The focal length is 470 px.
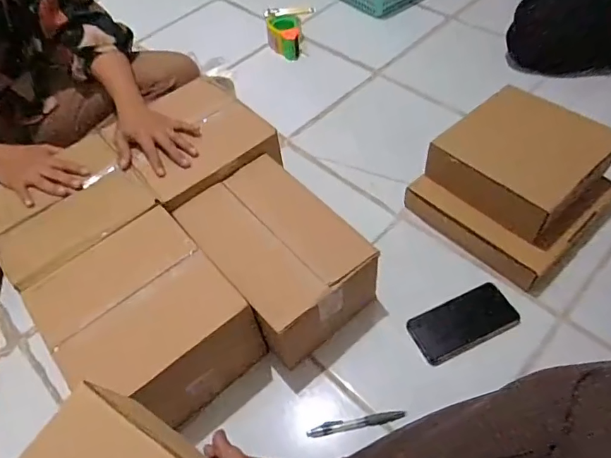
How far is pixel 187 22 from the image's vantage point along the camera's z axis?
1.386 m

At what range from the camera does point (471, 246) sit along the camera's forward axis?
791 millimetres

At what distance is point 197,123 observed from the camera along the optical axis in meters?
0.806

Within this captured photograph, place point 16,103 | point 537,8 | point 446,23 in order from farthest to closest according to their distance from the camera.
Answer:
point 446,23 → point 537,8 → point 16,103

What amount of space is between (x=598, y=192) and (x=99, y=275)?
30.96 inches

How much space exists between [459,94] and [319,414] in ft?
3.119

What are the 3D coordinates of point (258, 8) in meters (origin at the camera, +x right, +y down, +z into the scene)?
(-0.152, -0.718, 1.518)

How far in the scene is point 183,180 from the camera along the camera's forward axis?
74.3cm

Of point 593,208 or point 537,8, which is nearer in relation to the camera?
point 593,208

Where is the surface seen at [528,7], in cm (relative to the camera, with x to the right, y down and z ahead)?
(51.2, -50.8, 107.2)

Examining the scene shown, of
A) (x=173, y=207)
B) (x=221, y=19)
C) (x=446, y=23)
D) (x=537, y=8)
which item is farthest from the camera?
(x=221, y=19)

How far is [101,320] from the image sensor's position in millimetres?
618

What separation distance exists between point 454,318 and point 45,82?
2.918ft

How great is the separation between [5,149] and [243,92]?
23.34 inches

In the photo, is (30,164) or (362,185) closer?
(30,164)

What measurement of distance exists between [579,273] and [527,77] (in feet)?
1.711

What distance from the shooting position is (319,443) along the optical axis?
2.091ft

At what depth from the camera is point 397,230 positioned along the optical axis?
86.2cm

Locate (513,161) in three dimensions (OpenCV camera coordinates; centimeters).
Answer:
(30.3, -9.8, 67.9)

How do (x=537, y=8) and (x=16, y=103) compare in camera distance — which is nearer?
(x=16, y=103)

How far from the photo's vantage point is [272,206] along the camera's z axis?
719 millimetres

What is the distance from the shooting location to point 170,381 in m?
0.616

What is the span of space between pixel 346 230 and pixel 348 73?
0.612 meters
